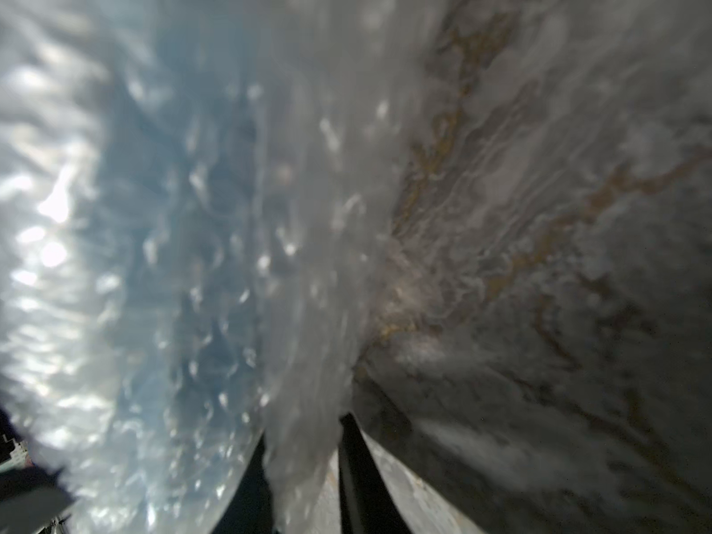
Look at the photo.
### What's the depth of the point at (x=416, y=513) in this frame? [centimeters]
9.7

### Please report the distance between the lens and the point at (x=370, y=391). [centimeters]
9.4

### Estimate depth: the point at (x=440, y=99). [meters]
0.065

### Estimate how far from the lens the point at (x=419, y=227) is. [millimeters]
74

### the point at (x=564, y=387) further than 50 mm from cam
Yes

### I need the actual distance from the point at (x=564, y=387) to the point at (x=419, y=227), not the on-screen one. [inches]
1.7

